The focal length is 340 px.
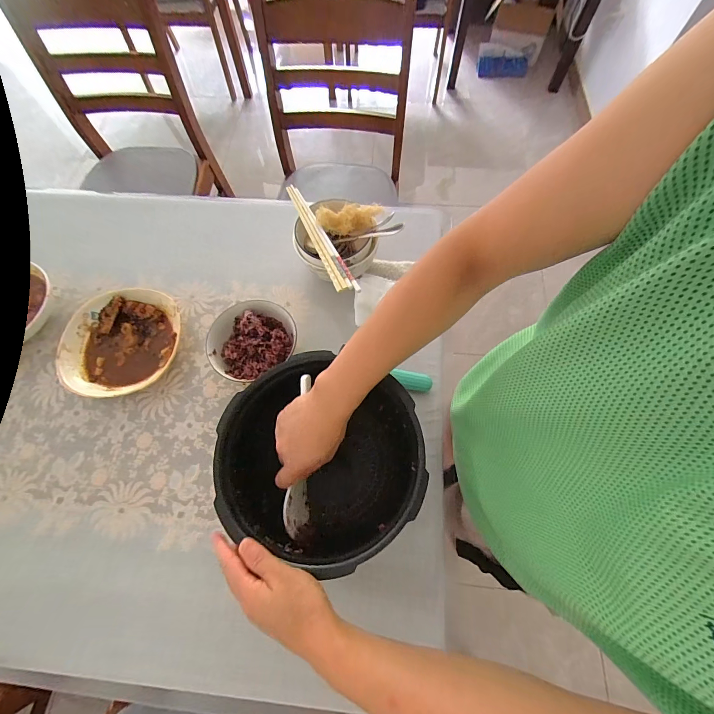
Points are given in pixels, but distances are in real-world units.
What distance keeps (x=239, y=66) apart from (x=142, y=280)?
206.7cm

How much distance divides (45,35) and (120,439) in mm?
1244

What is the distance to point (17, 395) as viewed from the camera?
0.57 metres

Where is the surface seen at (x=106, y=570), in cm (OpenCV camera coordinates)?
(-34.1, 29.1, 46.4)

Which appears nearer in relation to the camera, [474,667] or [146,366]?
[474,667]

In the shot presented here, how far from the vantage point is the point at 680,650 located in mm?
171

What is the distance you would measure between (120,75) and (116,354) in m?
1.04

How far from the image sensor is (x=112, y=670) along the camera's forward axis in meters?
0.43

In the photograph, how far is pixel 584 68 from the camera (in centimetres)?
181.8

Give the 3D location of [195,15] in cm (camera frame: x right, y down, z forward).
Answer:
(-78.2, -165.5, 165.0)

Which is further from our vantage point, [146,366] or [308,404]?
[146,366]

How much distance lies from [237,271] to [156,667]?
596mm

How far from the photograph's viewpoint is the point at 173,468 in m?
0.52

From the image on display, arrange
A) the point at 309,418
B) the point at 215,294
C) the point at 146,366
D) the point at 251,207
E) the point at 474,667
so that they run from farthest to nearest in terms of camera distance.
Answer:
the point at 251,207, the point at 215,294, the point at 146,366, the point at 309,418, the point at 474,667

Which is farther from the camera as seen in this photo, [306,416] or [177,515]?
[177,515]

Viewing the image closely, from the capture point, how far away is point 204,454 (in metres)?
0.53

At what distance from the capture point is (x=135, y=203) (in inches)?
28.59

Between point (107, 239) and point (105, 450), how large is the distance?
427mm

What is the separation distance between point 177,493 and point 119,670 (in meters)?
0.21

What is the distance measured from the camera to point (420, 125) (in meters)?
1.91

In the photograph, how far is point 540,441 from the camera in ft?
0.91

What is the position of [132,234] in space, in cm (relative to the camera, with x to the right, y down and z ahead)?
(-45.7, -25.0, 69.4)

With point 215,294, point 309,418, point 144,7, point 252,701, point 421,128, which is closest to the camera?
point 309,418
